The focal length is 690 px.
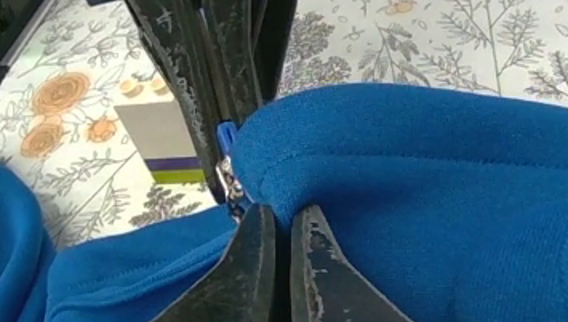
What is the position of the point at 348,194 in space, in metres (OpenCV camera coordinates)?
(0.014, 0.007, 0.151)

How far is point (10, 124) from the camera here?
43.4cm

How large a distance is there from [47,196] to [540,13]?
11.41 inches

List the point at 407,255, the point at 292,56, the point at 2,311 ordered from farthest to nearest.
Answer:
the point at 292,56 → the point at 2,311 → the point at 407,255

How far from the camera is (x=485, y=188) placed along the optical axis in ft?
0.574

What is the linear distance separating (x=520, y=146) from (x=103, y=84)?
312mm

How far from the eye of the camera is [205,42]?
0.191m

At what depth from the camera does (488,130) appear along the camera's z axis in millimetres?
177

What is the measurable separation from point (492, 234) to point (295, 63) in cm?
24.7

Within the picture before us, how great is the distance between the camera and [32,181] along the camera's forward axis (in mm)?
391

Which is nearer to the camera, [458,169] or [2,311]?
[458,169]

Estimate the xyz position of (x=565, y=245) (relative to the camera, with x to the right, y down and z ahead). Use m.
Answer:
(0.072, 0.022, 0.177)

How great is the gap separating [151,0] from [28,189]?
20.8cm

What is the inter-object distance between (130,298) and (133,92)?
105 millimetres

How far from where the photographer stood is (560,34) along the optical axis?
0.363 metres

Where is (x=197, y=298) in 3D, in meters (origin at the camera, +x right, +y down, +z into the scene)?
(-0.011, 0.018, 0.092)

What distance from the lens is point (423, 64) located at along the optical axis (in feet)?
1.230

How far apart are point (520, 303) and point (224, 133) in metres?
0.088

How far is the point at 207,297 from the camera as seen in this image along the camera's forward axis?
9.2 cm

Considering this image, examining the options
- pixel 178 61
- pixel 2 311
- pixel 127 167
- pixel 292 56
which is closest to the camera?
pixel 178 61

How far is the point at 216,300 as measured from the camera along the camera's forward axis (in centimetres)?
9.0

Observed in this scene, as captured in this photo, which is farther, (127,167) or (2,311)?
(127,167)

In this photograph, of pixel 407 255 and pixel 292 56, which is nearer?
pixel 407 255
